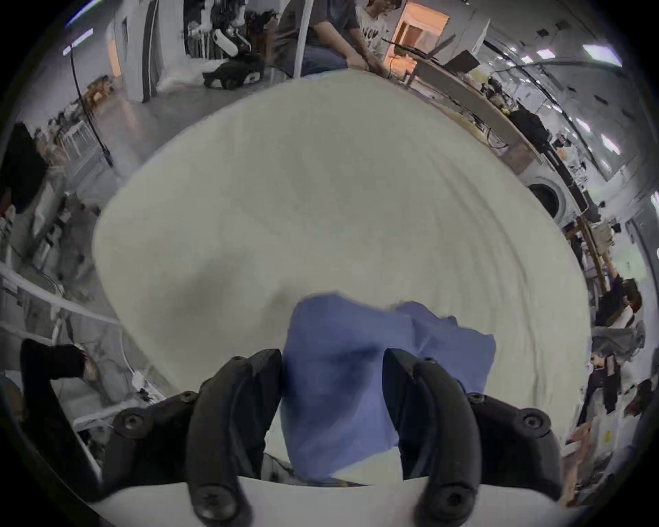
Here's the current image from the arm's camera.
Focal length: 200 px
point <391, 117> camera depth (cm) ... 38.1
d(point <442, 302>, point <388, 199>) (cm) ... 15.9
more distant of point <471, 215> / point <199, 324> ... point <471, 215>
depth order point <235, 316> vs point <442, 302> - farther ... point <442, 302>
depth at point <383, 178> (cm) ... 27.8
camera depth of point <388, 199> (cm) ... 26.3
